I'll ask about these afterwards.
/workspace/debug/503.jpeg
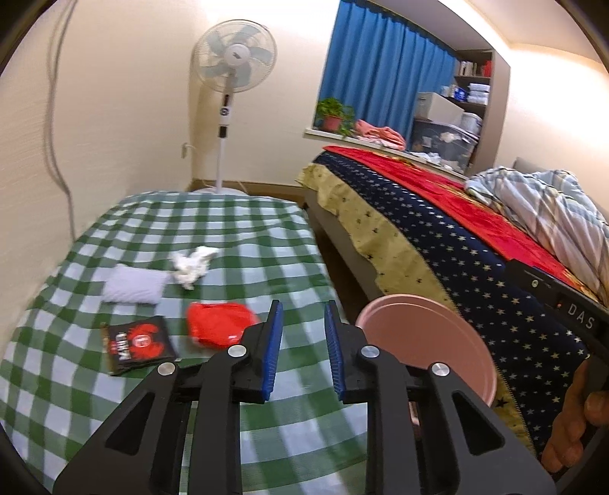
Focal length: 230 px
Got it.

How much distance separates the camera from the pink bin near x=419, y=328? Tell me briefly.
It's about 0.376 m away.
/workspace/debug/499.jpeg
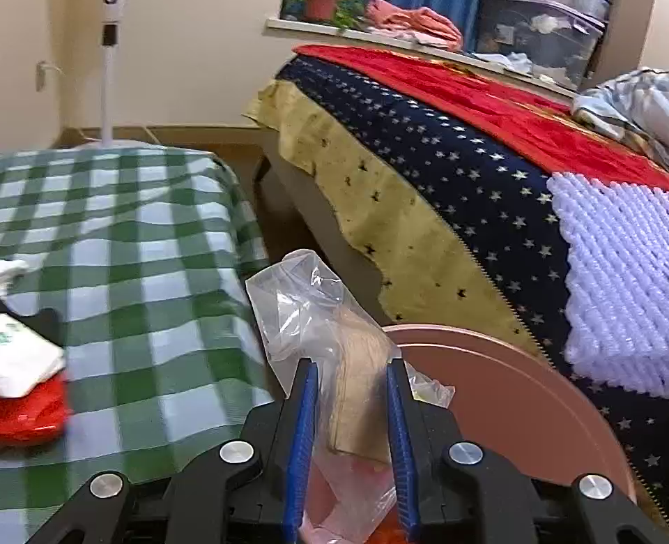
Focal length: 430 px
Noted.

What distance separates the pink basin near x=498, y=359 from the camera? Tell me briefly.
The depth is 0.333 m.
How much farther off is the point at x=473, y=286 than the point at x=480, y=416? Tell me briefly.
0.053 m.
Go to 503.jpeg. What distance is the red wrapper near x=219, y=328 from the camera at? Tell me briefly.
0.215 m, roughly.
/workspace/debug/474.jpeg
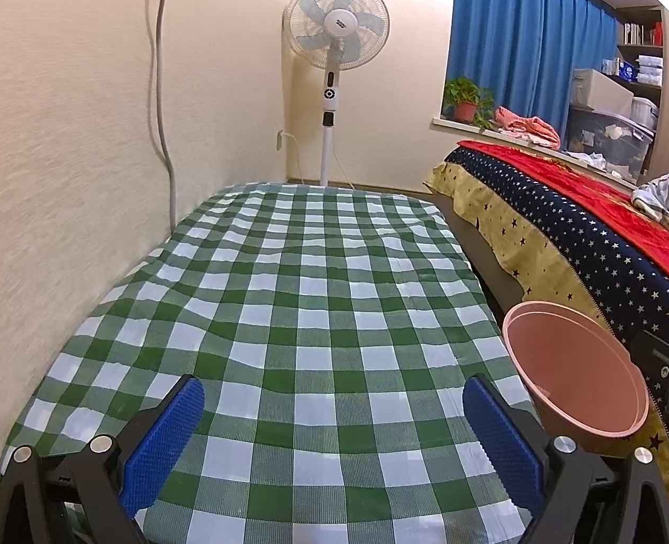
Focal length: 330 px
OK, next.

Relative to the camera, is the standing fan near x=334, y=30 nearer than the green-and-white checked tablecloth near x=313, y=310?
no
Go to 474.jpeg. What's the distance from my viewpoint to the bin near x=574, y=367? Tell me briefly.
It's roughly 0.398 m from the lens.
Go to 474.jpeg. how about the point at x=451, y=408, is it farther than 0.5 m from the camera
no
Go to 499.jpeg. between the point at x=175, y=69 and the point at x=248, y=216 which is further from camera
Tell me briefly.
The point at x=175, y=69, it's more distant.
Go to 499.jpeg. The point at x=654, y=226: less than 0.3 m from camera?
yes
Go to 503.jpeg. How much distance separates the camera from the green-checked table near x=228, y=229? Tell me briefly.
Estimated at 0.438 m.
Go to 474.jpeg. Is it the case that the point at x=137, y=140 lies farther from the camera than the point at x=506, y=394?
yes
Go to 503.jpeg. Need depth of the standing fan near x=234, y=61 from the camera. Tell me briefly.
It's roughly 0.826 m from the lens.
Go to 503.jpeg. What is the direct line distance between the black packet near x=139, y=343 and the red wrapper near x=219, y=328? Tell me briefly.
It's about 0.094 m.
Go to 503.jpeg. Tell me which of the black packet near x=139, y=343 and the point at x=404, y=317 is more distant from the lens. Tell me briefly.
The point at x=404, y=317, it's more distant.
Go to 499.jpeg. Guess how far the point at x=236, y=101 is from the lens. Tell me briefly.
That's 1.455 m.
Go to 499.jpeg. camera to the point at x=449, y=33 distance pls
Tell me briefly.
Somewhere near 1.577 m.
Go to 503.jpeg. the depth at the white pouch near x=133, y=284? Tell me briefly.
It's roughly 0.234 m from the lens.
